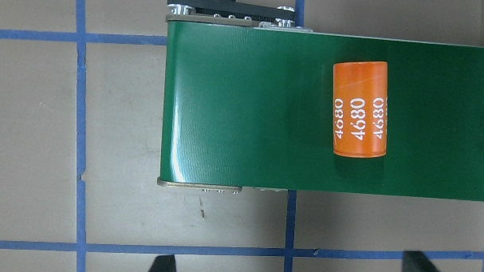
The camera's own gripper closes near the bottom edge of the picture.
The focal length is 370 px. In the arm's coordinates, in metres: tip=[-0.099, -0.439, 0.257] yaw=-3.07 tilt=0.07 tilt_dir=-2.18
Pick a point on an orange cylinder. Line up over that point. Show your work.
Orange cylinder: pixel (360, 82)
Going straight down, the gripper lands at: (263, 177)
Error right in the image ~ 0.079 m
Error up in the image ~ 0.086 m
Image right, in the arm's axes = (cos(yaw), sin(yaw)) = (cos(-3.07), sin(-3.07)) = (-0.997, -0.072)
Image up, in the arm's axes = (-sin(yaw), cos(yaw)) = (0.072, -0.997)
Move = error right * image right + error up * image up = 0.079 * (-0.997, -0.072) + 0.086 * (0.072, -0.997) = (-0.073, -0.091) m
Target = tip + move = (-0.099, -0.439) + (-0.073, -0.091) = (-0.172, -0.530) m
Distance to move = sqrt((-0.073)**2 + (-0.091)**2) = 0.117 m
Lined up before moving (within 0.02 m)? 0.117 >= 0.02, so no
